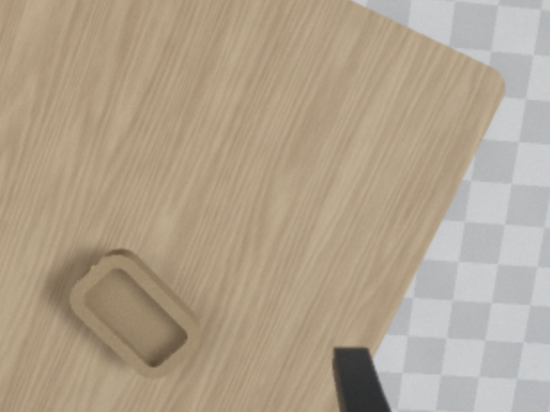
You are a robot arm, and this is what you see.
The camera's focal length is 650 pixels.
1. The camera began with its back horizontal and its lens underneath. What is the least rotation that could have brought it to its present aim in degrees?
12
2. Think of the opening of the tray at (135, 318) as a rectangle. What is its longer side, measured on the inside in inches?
2.6
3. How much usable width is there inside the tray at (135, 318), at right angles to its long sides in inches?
1.3
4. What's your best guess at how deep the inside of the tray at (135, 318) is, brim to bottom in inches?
0.3
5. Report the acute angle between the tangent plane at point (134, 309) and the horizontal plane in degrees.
0
